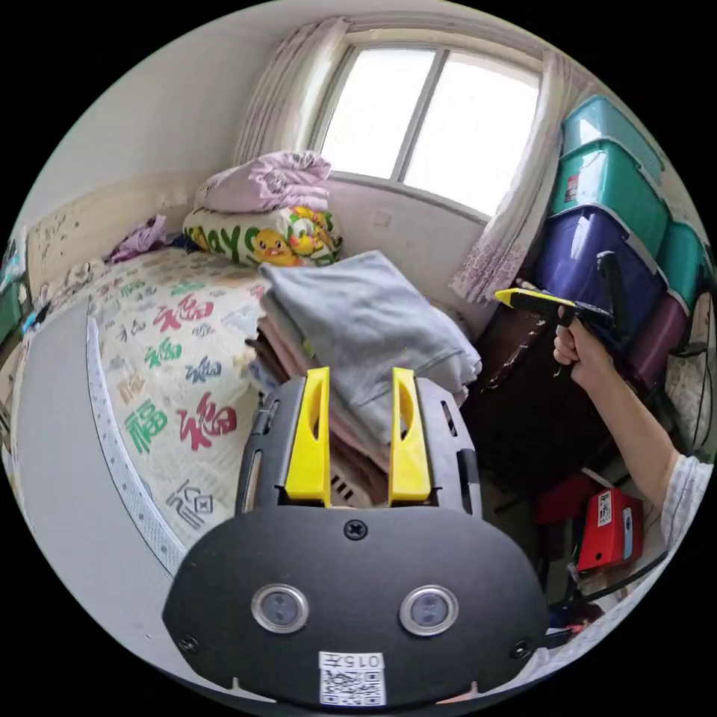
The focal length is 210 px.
**Question:** Work out which of pixel [276, 232] and pixel [244, 305] is closer to the camera.
**Answer:** Pixel [244, 305]

**Question:** Farther one, pixel [267, 382] or pixel [471, 323]?
**Answer:** Pixel [471, 323]

**Question:** depth from camera for pixel [495, 270]
**Answer:** ~31.2 inches

**Question:** Range to pixel [474, 390]?
**Answer:** ~30.4 inches

